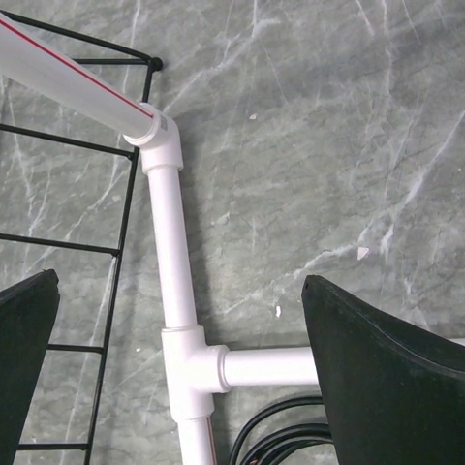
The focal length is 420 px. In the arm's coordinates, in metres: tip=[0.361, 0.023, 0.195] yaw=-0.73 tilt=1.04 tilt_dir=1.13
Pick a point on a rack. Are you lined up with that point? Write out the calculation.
Rack: pixel (139, 60)
Where the gripper would land, going straight down: (295, 277)
Error right in the picture ~ -0.134 m
Error up in the picture ~ 0.194 m
Picture right, in the arm's axes = (cos(yaw), sin(yaw)) = (cos(-0.73), sin(-0.73)) = (0.745, -0.667)
Picture up, in the arm's axes = (-sin(yaw), cos(yaw)) = (0.667, 0.745)
Move = error right * picture right + error up * picture up = -0.134 * (0.745, -0.667) + 0.194 * (0.667, 0.745) = (0.030, 0.234) m
Target = tip + move = (0.361, 0.023) + (0.030, 0.234) = (0.391, 0.257) m
Distance to move = sqrt(0.030**2 + 0.234**2) = 0.236 m
Lined up (within 0.02 m)? 0.236 >= 0.02, so no
